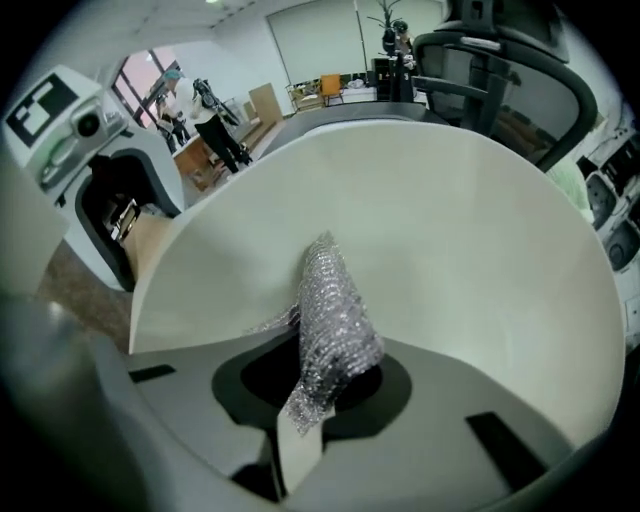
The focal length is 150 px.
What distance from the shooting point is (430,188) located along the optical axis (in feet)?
0.300

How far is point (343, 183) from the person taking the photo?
0.101 m

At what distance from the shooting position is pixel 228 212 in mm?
81

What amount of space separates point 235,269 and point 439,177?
15.6cm

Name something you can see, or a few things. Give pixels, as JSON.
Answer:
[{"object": "scrubber", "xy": [335, 310]}, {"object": "pan", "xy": [470, 260]}]

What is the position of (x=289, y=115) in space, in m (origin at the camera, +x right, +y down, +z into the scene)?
(-0.725, -3.284, 2.848)

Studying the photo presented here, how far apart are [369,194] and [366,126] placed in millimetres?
47

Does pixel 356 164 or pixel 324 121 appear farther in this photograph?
pixel 324 121

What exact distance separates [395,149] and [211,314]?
163 millimetres

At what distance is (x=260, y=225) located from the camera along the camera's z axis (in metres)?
0.091

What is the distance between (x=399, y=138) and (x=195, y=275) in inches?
6.16

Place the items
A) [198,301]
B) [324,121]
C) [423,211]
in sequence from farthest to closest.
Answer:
[324,121], [423,211], [198,301]

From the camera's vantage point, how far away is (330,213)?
4.29 inches

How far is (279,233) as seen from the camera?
9.8 cm

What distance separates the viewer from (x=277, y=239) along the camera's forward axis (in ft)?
0.323

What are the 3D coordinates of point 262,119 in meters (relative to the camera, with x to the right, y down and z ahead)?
(-1.390, -3.222, 2.824)

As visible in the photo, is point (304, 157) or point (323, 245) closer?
point (304, 157)

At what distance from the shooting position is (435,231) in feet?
0.333
